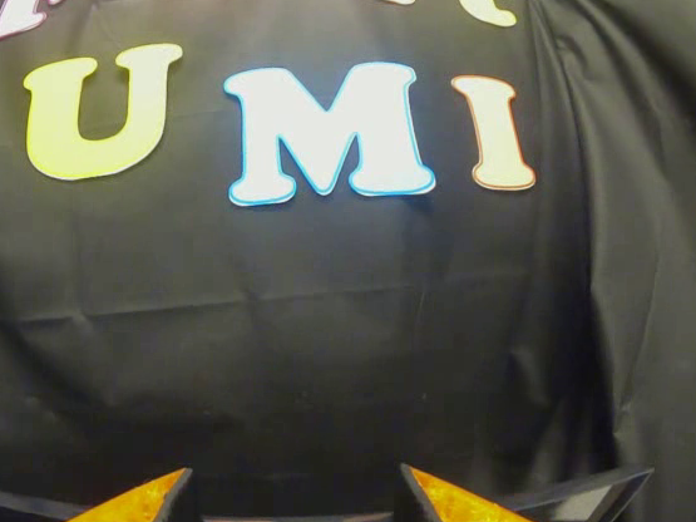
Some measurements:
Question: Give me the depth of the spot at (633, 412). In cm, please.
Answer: Approximately 59.5 centimeters

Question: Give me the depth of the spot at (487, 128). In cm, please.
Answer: Approximately 75.6 centimeters

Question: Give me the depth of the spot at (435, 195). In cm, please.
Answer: Approximately 72.9 centimeters

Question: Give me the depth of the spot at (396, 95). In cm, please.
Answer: Approximately 70.3 centimeters

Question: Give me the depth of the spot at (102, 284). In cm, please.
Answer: Approximately 61.3 centimeters

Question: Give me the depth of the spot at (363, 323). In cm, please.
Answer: Approximately 70.2 centimeters

